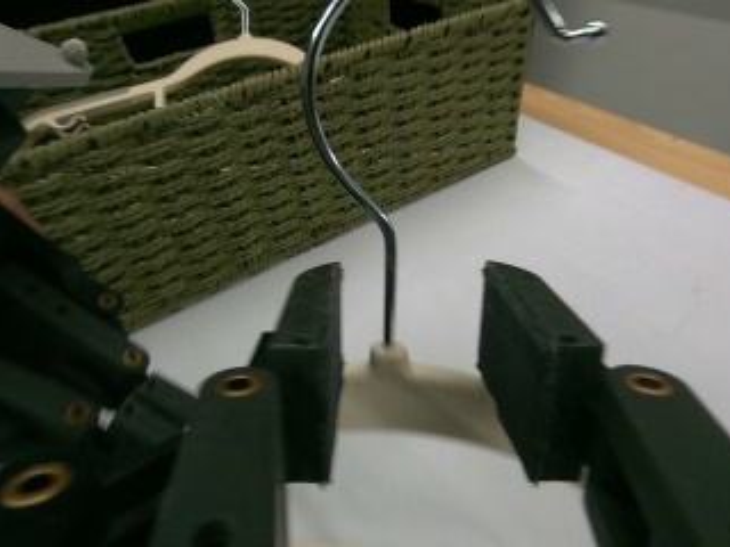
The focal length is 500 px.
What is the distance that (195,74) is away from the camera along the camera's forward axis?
1.398 ft

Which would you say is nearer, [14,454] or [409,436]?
[14,454]

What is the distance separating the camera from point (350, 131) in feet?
1.01

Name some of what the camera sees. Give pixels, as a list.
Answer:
- metal hook (331, 158)

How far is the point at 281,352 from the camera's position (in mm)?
76

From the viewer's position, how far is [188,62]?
0.43 m

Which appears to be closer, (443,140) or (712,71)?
(443,140)

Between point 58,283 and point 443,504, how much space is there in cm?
16.6

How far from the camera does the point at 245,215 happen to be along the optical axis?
29.9cm

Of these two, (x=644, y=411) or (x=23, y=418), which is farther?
(x=23, y=418)

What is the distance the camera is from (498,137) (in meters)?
0.38

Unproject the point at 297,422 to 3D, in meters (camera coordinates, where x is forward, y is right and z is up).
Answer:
(0.078, -0.010, -0.023)

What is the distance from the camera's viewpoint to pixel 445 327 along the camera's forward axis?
278 millimetres

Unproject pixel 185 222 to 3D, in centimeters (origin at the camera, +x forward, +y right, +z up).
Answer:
(27.9, -10.0, 2.9)

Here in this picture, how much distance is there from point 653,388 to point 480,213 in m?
0.29

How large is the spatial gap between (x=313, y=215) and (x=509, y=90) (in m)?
0.17

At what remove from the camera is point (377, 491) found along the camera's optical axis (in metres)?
0.21

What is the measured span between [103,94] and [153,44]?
71 mm
